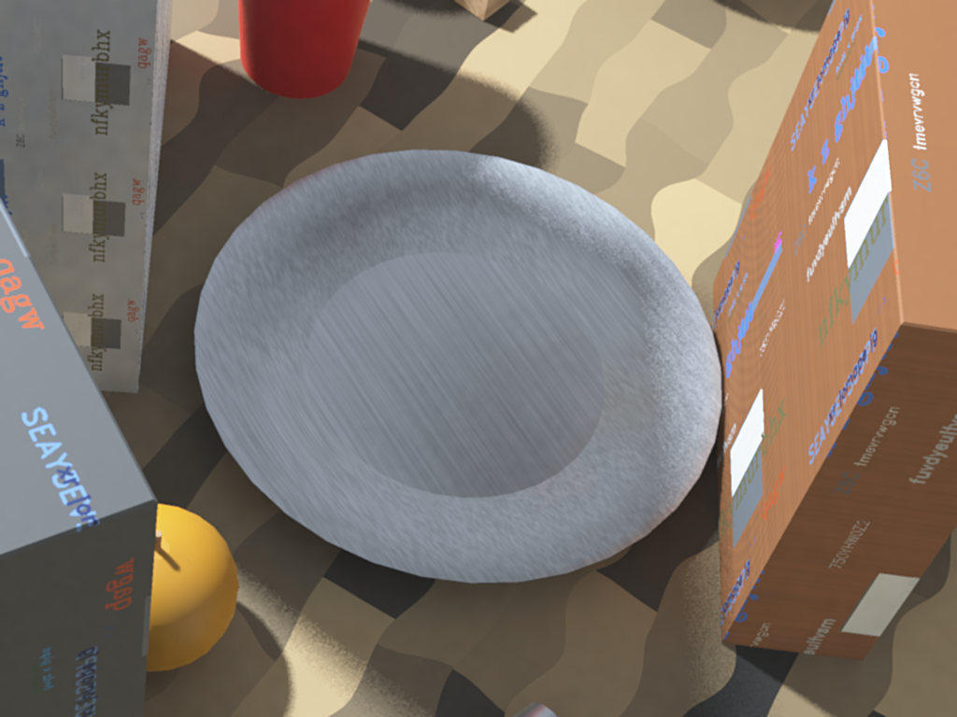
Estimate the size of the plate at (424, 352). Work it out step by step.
Actual size: about 21.7 cm
Opposite edges: (214, 262), (701, 470)
Size in pixels = sqrt((701 - 214)^2 + (470 - 262)^2) = 530 px
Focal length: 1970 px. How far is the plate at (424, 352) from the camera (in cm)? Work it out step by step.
Distance from the camera = focal length * actual size / size in pixels = 1970 * 21.7 / 530 = 80.7 cm
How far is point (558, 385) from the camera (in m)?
0.82
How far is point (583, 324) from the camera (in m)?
0.85
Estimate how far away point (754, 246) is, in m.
0.81
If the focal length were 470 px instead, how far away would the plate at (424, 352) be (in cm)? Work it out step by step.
Distance from the camera = focal length * actual size / size in pixels = 470 * 21.7 / 530 = 19.2 cm
